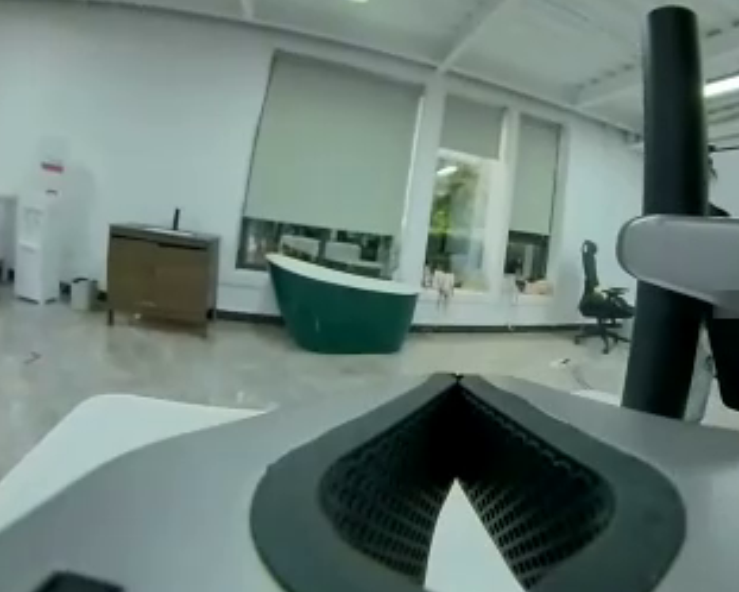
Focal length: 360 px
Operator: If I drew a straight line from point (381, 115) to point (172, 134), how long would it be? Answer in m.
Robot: around 1.96m
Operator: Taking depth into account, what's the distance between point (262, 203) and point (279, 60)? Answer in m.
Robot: around 1.35m
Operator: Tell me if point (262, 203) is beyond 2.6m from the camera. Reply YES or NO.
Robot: YES
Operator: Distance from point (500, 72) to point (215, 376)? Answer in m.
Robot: around 3.62m
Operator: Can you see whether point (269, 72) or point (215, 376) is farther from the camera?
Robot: point (269, 72)
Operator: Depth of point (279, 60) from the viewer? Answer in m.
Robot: around 2.92m
